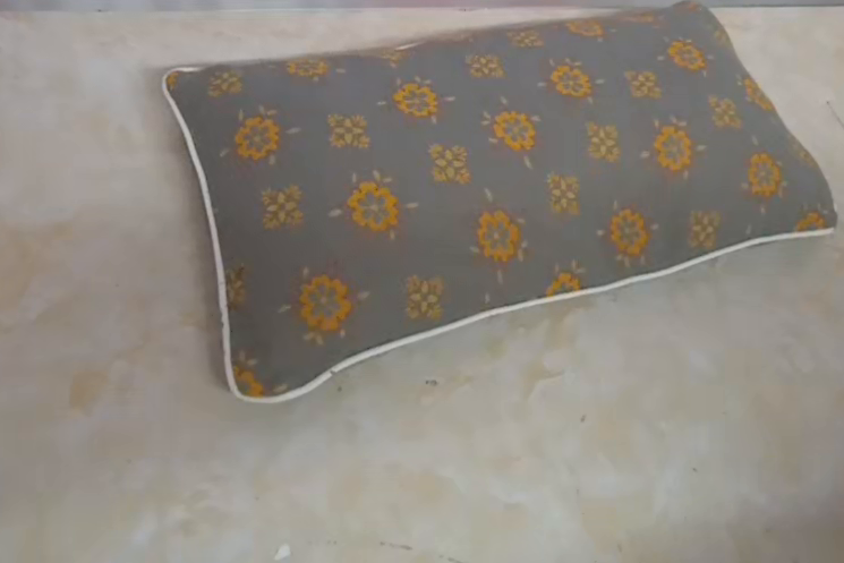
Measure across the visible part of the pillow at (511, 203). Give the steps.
True size ≈ 15.2 cm
Edges: (474, 31), (533, 303)
Size in the image = √((533 - 474)² + (303 - 31)²) = 278 px
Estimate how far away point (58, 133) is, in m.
0.414
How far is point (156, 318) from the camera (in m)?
0.365
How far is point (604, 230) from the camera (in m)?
0.404
